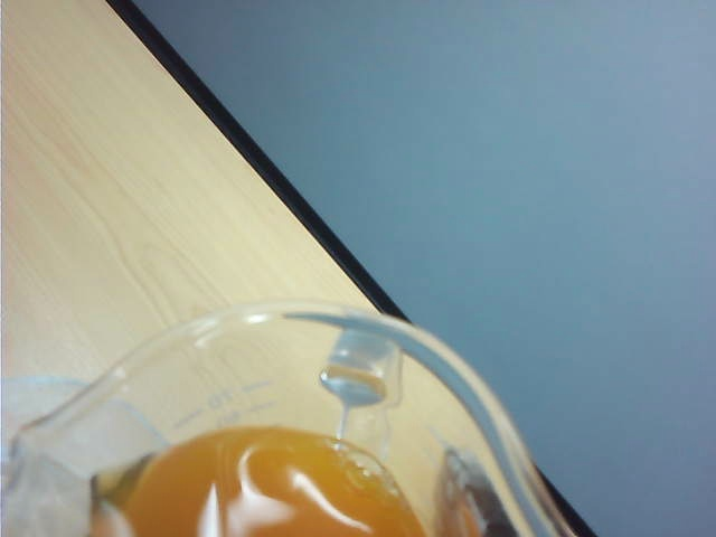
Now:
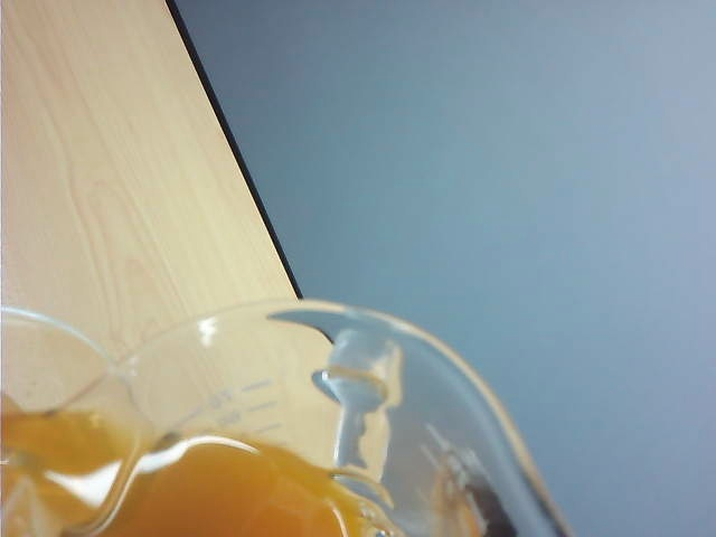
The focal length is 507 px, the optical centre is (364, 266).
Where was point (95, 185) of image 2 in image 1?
[143, 249]
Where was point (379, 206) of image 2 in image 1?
[429, 182]
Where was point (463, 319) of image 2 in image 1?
[550, 265]
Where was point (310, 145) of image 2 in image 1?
[344, 148]
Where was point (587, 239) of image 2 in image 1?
[657, 141]
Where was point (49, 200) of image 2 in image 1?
[106, 276]
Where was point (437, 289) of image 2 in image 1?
[514, 244]
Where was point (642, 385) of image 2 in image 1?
out of view
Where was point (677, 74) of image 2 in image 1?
out of view
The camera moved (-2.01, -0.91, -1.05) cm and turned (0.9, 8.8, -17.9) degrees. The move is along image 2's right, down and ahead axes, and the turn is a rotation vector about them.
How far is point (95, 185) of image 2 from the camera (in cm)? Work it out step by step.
Same point in image 1: (143, 249)
Lens distortion: small
Without the rotation = (143, 249) rotated by (-0.9, -8.8, 17.9) degrees = (61, 171)
Shift in x = 61 - 95 = -34 px
Pixels from centre = 61 - 364 = -303 px
Depth = (focal length · move right - pixels from centre · move ahead) / shift = (507 · (-2.01) - (-303) · (-1.05)) / (-34) = (-1019.07 - 318.15) / (-34) = -1337.22 / (-34) = 39.3 cm
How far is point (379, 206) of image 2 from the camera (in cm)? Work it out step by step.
Same point in image 1: (429, 182)
Lens distortion: small
Without the rotation = (429, 182) rotated by (-0.9, -8.8, 17.9) degrees = (373, 203)
Shift in x = 373 - 379 = -6 px, too small to triangulate
Depth ≈ 162.1 cm
